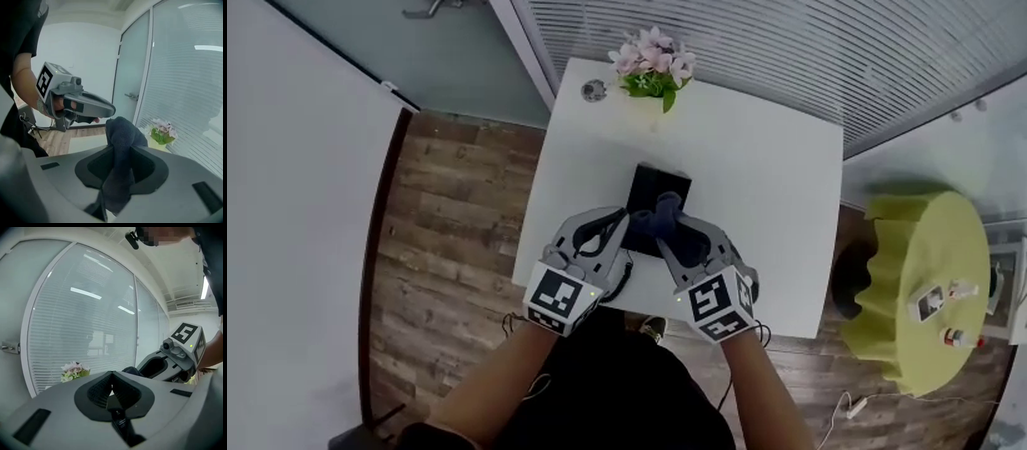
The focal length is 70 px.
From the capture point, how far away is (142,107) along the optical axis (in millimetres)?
617

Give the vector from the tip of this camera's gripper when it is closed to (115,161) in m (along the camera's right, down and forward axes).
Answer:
(-0.004, 0.028, -0.015)

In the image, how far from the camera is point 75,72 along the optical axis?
3.703 ft

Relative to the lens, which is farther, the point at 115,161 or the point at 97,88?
the point at 97,88

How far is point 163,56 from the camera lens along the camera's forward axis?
32.6 centimetres

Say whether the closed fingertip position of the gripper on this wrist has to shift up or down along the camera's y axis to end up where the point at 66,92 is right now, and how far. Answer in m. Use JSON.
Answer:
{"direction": "up", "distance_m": 0.091}

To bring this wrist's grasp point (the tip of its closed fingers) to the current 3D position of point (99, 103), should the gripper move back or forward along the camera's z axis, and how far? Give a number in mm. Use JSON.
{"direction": "forward", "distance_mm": 22}

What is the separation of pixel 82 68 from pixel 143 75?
1173mm

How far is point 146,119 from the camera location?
0.573 metres

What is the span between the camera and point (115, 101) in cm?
130.9

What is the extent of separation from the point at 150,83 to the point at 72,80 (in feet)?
1.940

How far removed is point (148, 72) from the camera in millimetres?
495

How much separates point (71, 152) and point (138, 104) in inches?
26.26

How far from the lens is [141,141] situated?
101mm

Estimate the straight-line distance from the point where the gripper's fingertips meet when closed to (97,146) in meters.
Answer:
0.317

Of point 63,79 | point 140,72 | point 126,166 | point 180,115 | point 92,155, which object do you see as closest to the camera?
point 92,155

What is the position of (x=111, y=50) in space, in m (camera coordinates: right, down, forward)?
(-0.040, -1.275, 1.099)

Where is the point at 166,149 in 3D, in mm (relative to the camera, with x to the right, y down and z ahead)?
(375, 272, 329)

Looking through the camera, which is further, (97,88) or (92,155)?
(97,88)

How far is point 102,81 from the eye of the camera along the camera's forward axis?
1322 millimetres

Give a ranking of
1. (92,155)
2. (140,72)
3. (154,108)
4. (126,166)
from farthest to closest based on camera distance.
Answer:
(140,72) > (154,108) > (126,166) > (92,155)

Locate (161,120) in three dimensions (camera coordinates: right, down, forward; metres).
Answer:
(0.379, 0.066, 0.410)

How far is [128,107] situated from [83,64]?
1.187 meters

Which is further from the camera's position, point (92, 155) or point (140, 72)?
point (140, 72)

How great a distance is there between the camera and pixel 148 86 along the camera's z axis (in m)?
0.527

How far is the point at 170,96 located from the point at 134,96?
0.403 m

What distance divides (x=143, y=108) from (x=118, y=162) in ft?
1.994
